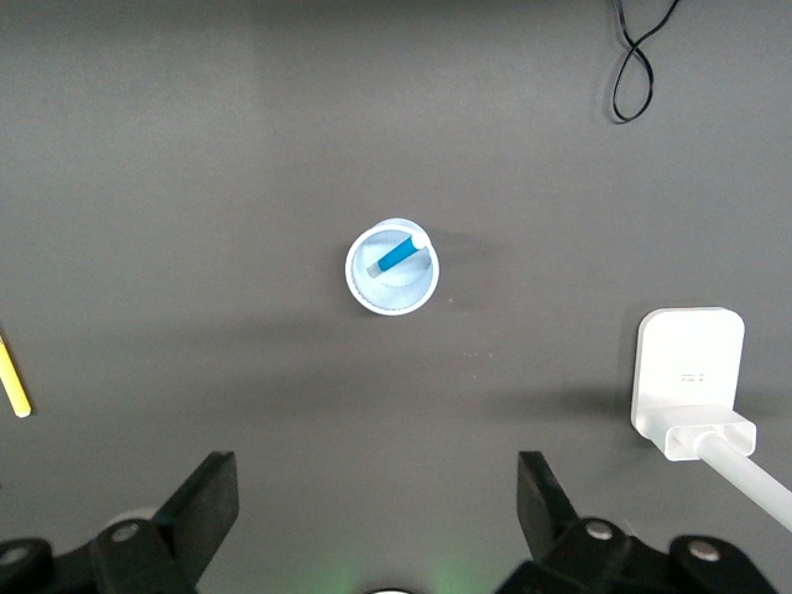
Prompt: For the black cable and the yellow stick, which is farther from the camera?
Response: yellow stick

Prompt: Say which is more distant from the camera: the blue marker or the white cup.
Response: white cup

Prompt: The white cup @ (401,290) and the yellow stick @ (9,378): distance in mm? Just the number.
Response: 511

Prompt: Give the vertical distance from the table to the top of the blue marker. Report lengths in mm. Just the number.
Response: 98

